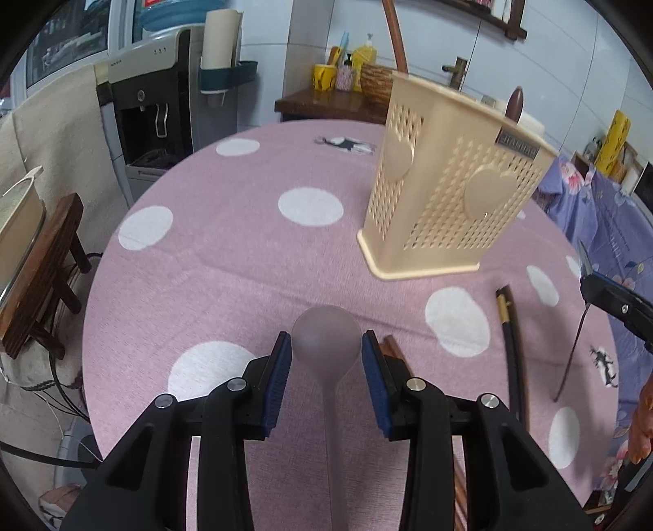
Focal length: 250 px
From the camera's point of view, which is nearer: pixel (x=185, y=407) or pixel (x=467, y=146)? Pixel (x=185, y=407)
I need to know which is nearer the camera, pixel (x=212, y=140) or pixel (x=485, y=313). Pixel (x=485, y=313)
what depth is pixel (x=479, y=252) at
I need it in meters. Around 0.213 meters
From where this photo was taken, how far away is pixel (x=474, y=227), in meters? Around 0.178 meters
